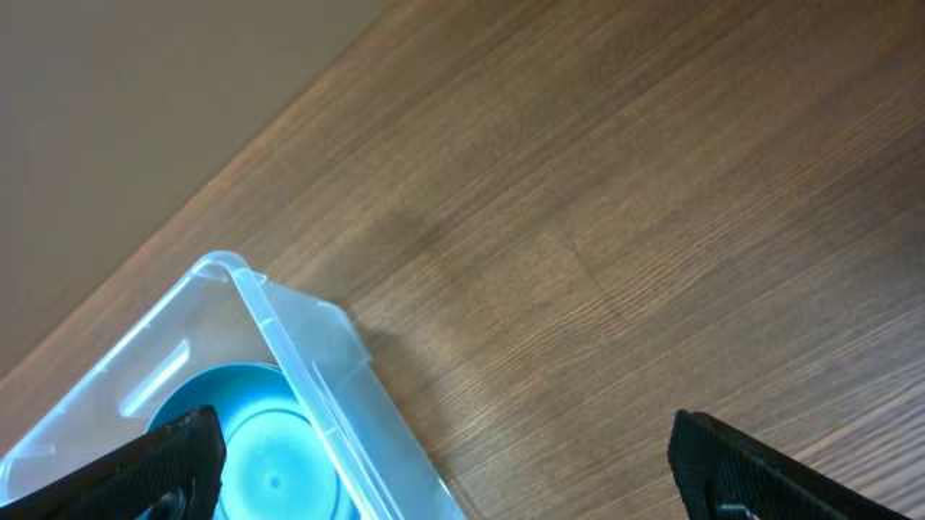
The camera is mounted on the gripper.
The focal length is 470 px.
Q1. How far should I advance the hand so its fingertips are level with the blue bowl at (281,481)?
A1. About 19.5 cm, forward only.

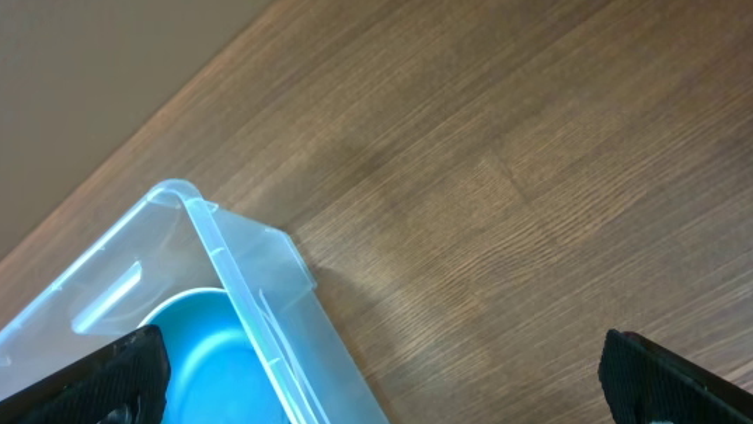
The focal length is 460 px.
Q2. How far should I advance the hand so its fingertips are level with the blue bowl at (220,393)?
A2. About 20.0 cm, forward only.

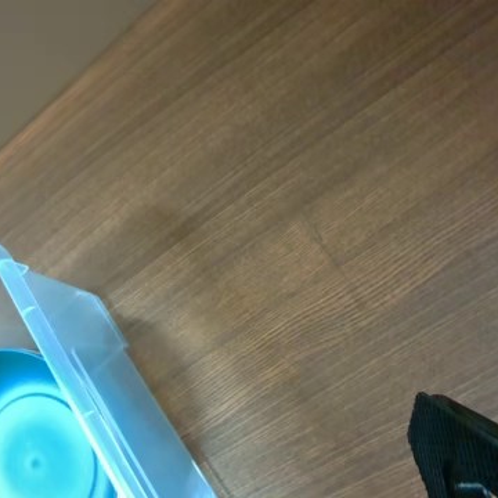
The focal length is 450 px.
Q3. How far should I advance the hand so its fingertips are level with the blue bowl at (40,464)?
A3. About 19.5 cm, forward only.

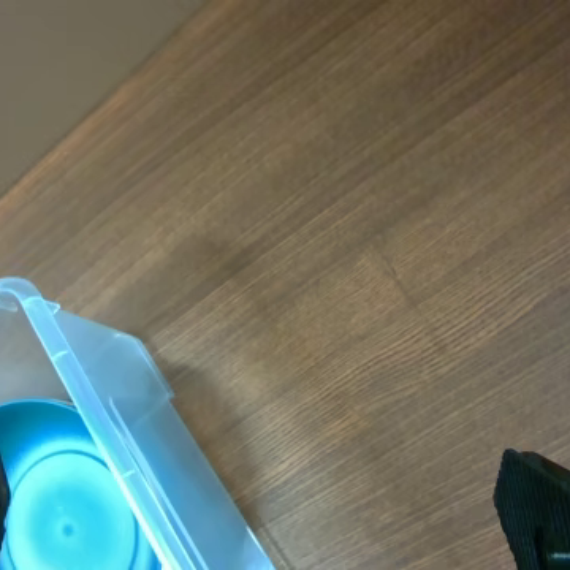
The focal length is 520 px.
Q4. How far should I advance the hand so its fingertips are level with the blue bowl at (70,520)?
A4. About 20.0 cm, forward only.

